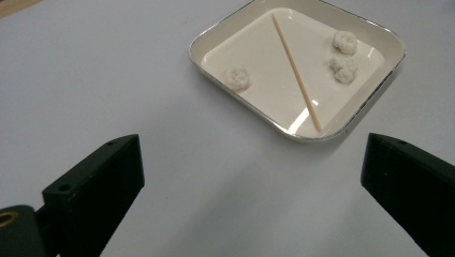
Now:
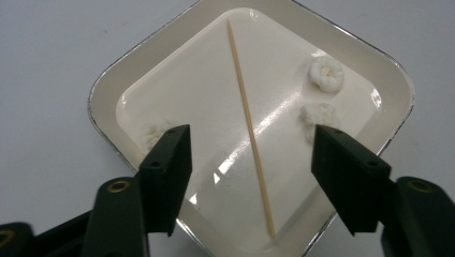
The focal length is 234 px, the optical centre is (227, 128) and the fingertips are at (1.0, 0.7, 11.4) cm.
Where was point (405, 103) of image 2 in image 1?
[399, 53]
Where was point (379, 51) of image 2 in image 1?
[378, 25]
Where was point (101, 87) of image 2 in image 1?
[195, 46]
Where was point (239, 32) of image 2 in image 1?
[281, 21]
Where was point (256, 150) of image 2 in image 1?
[302, 84]
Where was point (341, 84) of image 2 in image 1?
[356, 47]
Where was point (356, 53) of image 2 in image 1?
[364, 29]
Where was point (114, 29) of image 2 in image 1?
[191, 21]
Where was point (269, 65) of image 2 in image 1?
[305, 39]
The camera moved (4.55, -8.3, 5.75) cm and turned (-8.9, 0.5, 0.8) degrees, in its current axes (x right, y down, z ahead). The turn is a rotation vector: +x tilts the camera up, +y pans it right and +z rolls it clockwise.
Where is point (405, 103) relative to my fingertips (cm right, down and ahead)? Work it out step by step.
Match in image 1: (399, 53)
Lens distortion: small
Corrected for the turn = (399, 53) rotated by (8.9, -0.5, -0.8) degrees = (406, 9)
Parallax in y = 9 - 103 = -94 px
Pixels from centre = 9 - 128 = -119 px
Depth = (focal length * move down - pixels from centre * move ahead) / parallax = (234 * (-8.3) - (-119) * 5.75) / (-94) = (-1942.2 - (-684.25)) / (-94) = -1257.95 / (-94) = 13.4 cm
Right of the camera = (x - centre x) * depth / focal length = (405 - 227) * 13.4 / 234 = 10.2 cm
Down from the camera = (y - centre y) * depth / focal length = (103 - 128) * 13.4 / 234 = -1.4 cm
Offset = (right, down, depth) - fingertips = (10.2, -1.4, 13.4) - (1.0, 0.7, 11.4) = (9.2, -2.1, 2.0) cm
Between the fingers? no
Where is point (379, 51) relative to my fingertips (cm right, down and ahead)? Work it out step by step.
Match in image 1: (378, 25)
Lens distortion: small
Corrected for the turn = (378, 25) rotated by (8.9, -0.5, -0.8) degrees = (386, -24)
Parallax in y = -24 - 51 = -75 px
Pixels from centre = -24 - 128 = -152 px
Depth = (focal length * move down - pixels from centre * move ahead) / parallax = (234 * (-8.3) - (-152) * 5.75) / (-75) = (-1942.2 - (-874)) / (-75) = -1068.2 / (-75) = 14.2 cm
Right of the camera = (x - centre x) * depth / focal length = (379 - 227) * 14.2 / 234 = 9.2 cm
Down from the camera = (y - centre y) * depth / focal length = (51 - 128) * 14.2 / 234 = -4.7 cm
Offset = (right, down, depth) - fingertips = (9.2, -4.7, 14.2) - (1.0, 0.7, 11.4) = (8.2, -5.4, 2.8) cm
Between the fingers? no
